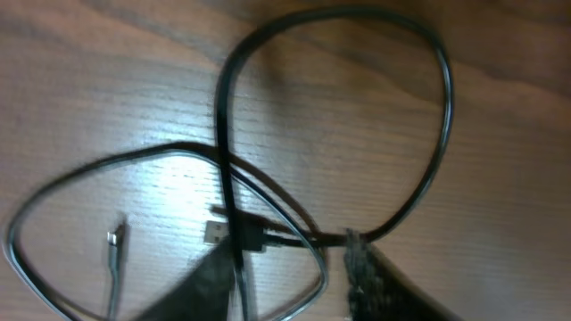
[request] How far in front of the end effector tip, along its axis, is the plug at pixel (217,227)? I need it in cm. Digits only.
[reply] 6.1
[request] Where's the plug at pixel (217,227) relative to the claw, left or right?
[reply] left
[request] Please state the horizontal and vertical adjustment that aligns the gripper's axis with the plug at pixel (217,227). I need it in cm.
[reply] left 3.7; down 3.2
